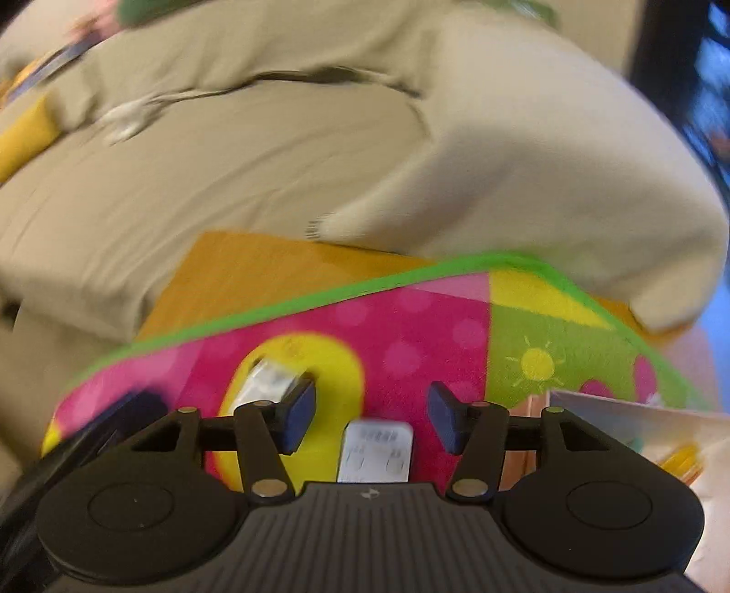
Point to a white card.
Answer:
(376,451)

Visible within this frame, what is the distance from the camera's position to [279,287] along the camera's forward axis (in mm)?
249

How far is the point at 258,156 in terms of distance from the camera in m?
0.460

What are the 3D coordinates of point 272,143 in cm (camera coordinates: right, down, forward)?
(-15.4, -26.2, 48.0)

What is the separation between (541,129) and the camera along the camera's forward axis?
166mm

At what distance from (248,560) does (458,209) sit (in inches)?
8.89

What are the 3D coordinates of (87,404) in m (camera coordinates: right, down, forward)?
(-0.232, 0.079, 0.200)

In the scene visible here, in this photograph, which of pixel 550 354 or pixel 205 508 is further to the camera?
pixel 550 354

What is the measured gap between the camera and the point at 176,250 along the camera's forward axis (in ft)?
1.243

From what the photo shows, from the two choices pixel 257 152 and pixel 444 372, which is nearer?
pixel 444 372

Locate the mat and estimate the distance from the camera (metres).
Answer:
(410, 329), 0.225 metres

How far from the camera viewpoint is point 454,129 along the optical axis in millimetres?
177

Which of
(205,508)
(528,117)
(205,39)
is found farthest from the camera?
(205,39)

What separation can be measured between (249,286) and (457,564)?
246 mm

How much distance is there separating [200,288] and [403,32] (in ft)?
2.170

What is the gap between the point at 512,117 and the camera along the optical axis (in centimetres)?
16.9

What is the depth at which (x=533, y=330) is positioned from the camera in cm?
22.1

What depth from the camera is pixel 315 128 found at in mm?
499

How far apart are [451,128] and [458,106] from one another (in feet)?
0.059
